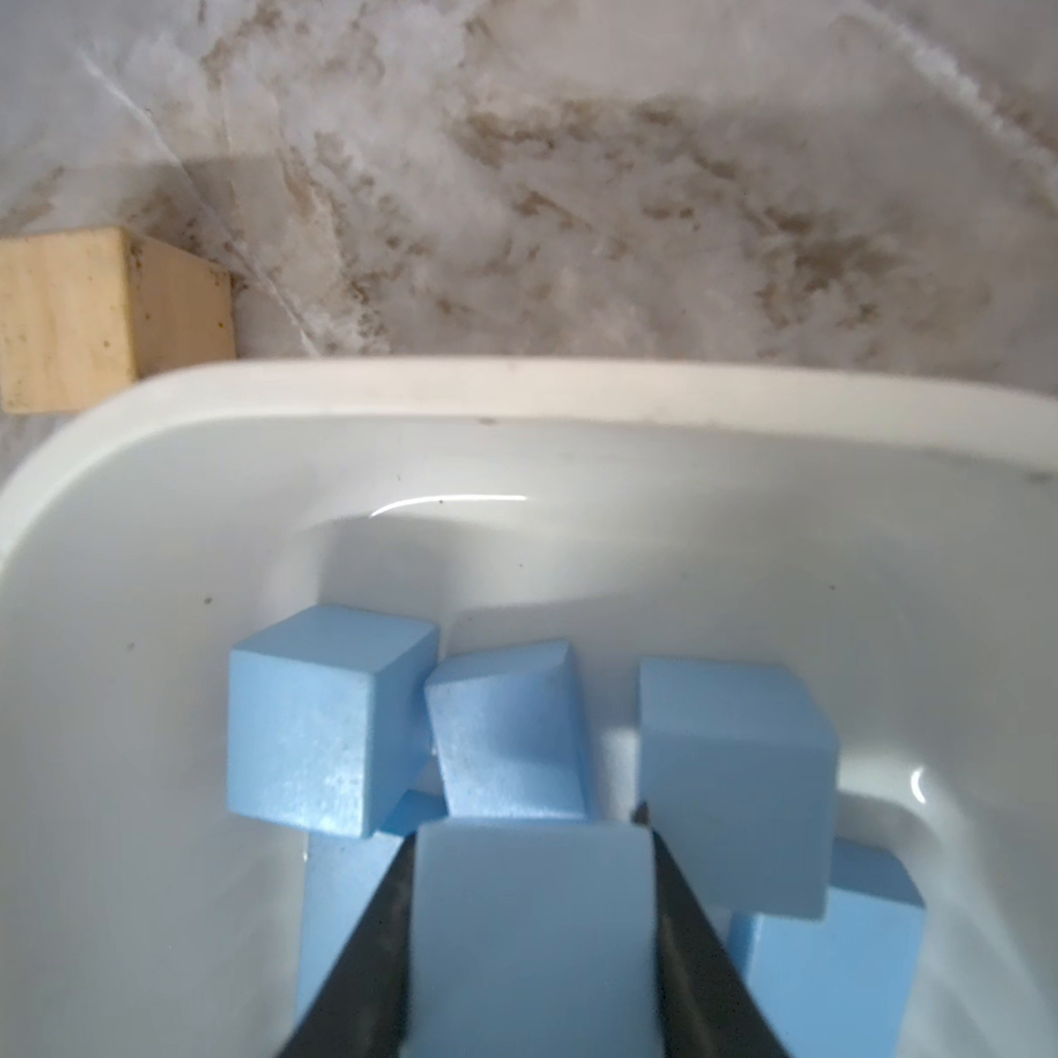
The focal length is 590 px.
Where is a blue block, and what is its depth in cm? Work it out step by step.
Pixel: (533, 934)
Opposite edges: (410, 938), (654, 938)
Size in the image = 654 - 410 = 244 px
Physical size ≈ 2.9 cm
Distance from the camera = focal length × physical size / size in the image = 590 × 2.9 / 244 = 7.0 cm
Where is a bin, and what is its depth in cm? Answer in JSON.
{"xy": [522, 385], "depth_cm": 5.8}
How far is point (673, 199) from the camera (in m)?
0.114
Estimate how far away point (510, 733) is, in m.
0.111
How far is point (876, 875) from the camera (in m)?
0.112
